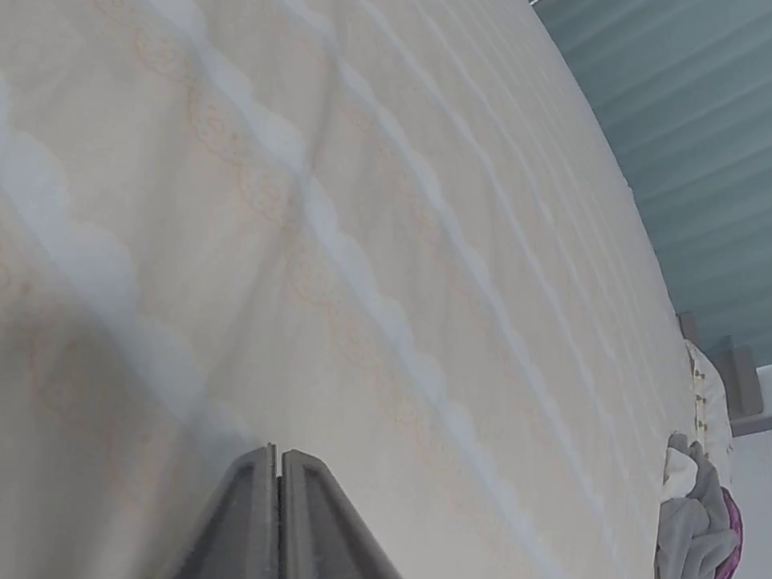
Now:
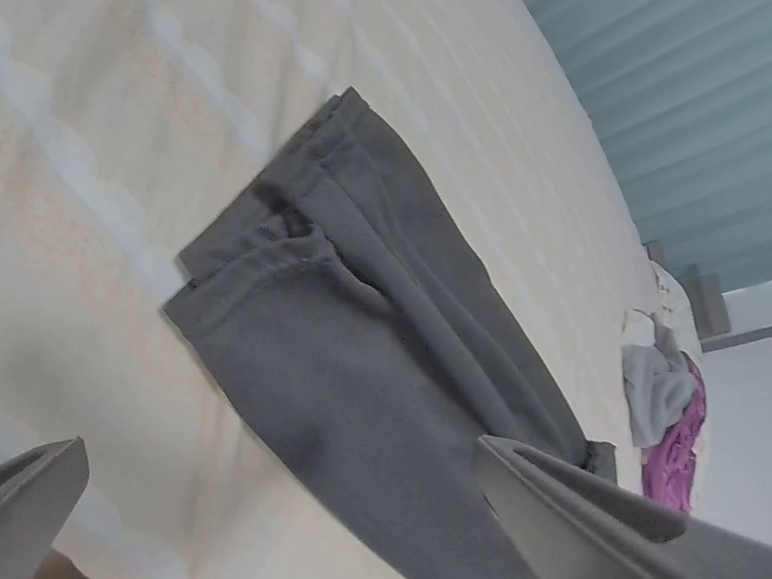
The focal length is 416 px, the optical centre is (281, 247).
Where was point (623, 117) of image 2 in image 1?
[662, 180]
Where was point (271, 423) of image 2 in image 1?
out of view
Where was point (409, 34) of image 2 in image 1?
[427, 171]
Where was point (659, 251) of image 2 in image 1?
[693, 325]
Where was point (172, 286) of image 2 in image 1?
out of view
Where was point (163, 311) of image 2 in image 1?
out of view
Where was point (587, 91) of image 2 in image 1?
[624, 151]
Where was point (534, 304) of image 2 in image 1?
[565, 573]
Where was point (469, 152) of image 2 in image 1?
[507, 382]
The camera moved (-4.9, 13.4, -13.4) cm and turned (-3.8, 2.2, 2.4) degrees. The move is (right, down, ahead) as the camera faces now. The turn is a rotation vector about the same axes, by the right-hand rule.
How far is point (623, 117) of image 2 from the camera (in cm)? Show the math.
Same point in image 1: (662, 180)
Lens distortion: too large to triangulate
Estimated depth: about 127.6 cm
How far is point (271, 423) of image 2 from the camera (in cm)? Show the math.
Same point in image 1: out of view, so can't triangulate
Estimated depth: about 14.9 cm
